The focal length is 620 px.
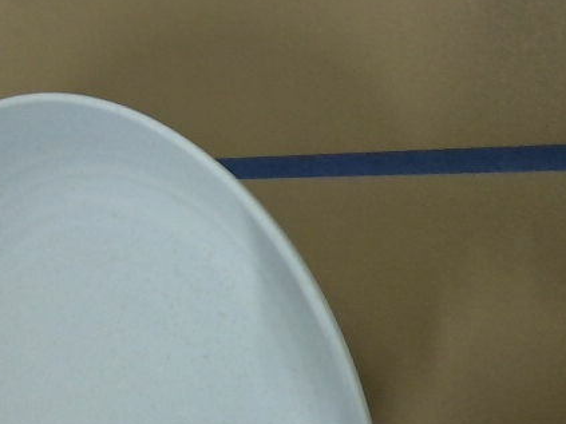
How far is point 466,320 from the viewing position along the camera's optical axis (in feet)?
0.79

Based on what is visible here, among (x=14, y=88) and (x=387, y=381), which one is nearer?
(x=387, y=381)

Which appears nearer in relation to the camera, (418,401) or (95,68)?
(418,401)

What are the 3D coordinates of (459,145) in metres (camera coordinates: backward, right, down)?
(-0.242, 0.070, -0.027)

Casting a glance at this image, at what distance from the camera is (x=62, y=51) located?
324mm

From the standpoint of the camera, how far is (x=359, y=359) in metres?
0.26

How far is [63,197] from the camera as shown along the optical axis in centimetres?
20.3

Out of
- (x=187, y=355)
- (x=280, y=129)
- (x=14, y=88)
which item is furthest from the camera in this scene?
(x=14, y=88)

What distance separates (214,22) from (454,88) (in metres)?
0.12

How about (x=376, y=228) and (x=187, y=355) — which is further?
(x=376, y=228)

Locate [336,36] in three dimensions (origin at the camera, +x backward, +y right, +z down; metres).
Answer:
(-0.262, 0.023, -0.076)

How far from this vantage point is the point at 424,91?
24.7cm

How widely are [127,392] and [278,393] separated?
5.0 cm

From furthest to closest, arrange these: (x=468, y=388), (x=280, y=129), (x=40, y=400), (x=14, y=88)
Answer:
1. (x=14, y=88)
2. (x=280, y=129)
3. (x=468, y=388)
4. (x=40, y=400)

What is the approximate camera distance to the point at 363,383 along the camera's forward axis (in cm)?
25.9

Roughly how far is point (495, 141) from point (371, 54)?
0.06 meters

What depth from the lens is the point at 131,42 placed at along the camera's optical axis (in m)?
0.31

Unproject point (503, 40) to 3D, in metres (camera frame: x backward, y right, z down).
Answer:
(-0.234, 0.086, -0.067)

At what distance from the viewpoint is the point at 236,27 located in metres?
0.28

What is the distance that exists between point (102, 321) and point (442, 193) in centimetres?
13.5

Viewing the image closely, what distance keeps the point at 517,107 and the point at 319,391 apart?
13.6 cm

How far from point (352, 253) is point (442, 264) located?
0.124 feet

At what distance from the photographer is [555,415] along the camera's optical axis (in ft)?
0.75
